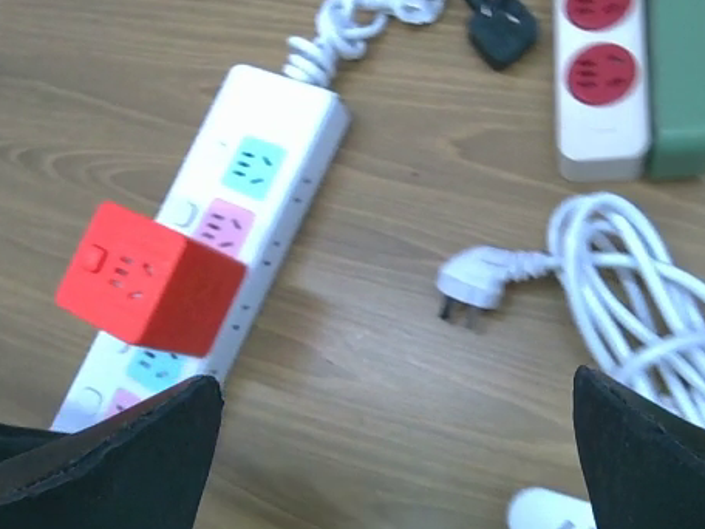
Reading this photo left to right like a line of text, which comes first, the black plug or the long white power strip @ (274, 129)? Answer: the long white power strip
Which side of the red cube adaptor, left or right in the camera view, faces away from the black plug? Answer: left
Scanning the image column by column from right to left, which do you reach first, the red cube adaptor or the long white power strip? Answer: the long white power strip
